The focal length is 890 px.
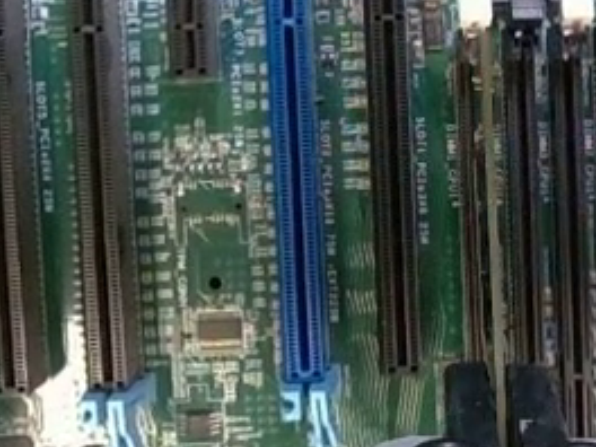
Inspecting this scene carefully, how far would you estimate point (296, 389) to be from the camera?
0.19 meters

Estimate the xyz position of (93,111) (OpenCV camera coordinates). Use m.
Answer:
(-0.042, -0.024, 0.194)

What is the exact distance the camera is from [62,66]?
0.20 meters

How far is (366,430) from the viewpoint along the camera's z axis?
0.669 feet

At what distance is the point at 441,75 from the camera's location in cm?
19.2

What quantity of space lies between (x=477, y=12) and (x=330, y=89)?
0.04 metres

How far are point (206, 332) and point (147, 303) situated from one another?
0.048 feet

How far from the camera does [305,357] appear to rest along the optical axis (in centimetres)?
19.5

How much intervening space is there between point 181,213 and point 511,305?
76 millimetres

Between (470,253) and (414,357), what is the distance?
26 millimetres

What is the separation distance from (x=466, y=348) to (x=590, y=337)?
28 millimetres

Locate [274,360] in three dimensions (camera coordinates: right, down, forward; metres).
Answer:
(-0.005, 0.030, 0.204)

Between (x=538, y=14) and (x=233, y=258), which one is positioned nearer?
(x=538, y=14)

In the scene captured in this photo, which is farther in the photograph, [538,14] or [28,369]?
[28,369]

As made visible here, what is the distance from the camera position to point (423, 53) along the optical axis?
19.2 cm

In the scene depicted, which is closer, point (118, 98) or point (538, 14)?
point (538, 14)

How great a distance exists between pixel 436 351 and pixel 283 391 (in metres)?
0.04

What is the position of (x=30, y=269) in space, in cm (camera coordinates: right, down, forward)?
(-5.6, 0.9, 20.1)

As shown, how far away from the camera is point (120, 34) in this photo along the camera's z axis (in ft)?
0.64

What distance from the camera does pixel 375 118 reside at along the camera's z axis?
19.0 cm

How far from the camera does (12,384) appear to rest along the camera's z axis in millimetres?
200
